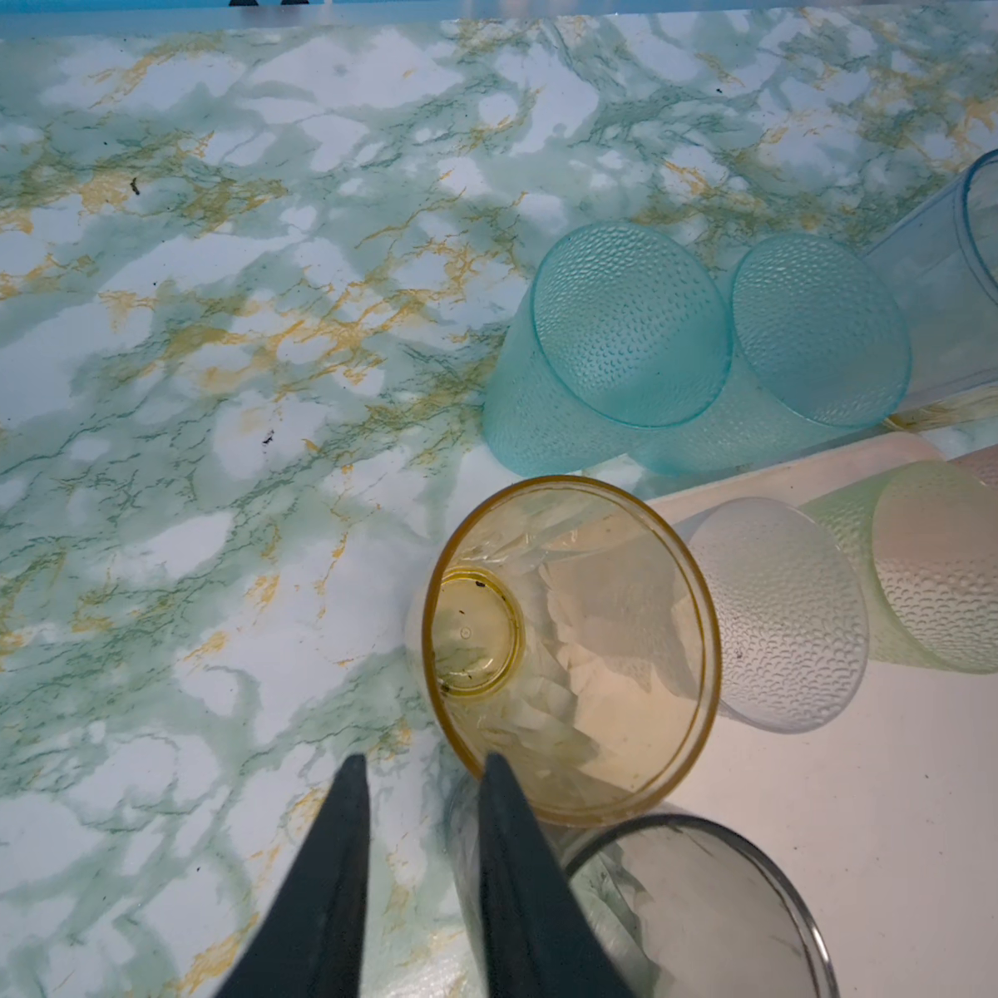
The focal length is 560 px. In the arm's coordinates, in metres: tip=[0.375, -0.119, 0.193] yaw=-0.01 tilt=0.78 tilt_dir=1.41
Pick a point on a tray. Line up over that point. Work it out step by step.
Tray: pixel (932, 816)
Going straight down, the gripper lands at: (355, 700)
Error right in the picture: about 0.300 m
Error up in the picture: about -0.058 m
Picture right, in the arm's axes = (cos(yaw), sin(yaw)) = (cos(-0.01), sin(-0.01)) = (1.000, -0.010)
Picture up, in the arm's axes = (-sin(yaw), cos(yaw)) = (0.010, 1.000)
Move = error right * picture right + error up * picture up = 0.300 * (1.000, -0.010) + (-0.058) * (0.010, 1.000) = (0.299, -0.061) m
New position = tip + move = (0.375, -0.119) + (0.299, -0.061) = (0.674, -0.180) m
Distance to move = sqrt(0.299^2 + (-0.061)^2) = 0.305 m
Lined up before moving (within 0.02 m)? 0.305 >= 0.02, so no
